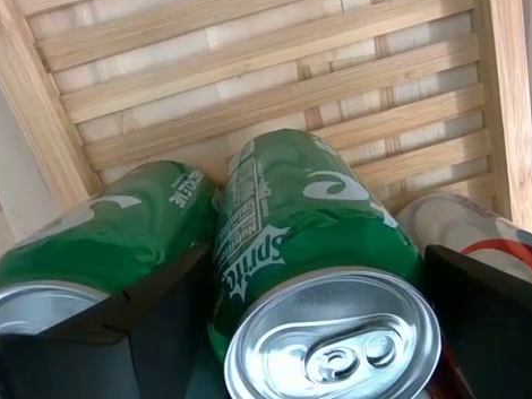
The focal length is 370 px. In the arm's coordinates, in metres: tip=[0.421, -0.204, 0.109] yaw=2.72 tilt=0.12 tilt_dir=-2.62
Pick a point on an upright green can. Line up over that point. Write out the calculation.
Upright green can: at (314, 287)
Where the gripper would land: (328, 257)
Gap right in the image ≈ -0.007 m
Gap up in the image ≈ 0.007 m (as if seen from straight overhead; perspective puts the point's pixel below the landing spot)
Image right, in the arm's axes = (cos(yaw), sin(yaw)) = (cos(2.72), sin(2.72)) = (-0.912, 0.409)
Image up, in the arm's axes = (-sin(yaw), cos(yaw)) = (-0.409, -0.912)
Move = gap right × image right + gap up × image up = -0.007 × (-0.912, 0.409) + 0.007 × (-0.409, -0.912) = (0.004, -0.009) m
Target = tip + move = (0.421, -0.204) + (0.004, -0.009) = (0.425, -0.213) m
Distance to move = √(0.004² + (-0.009)²) = 0.010 m
Lined up before moving (within 0.02 m)? 0.010 < 0.02, so yes
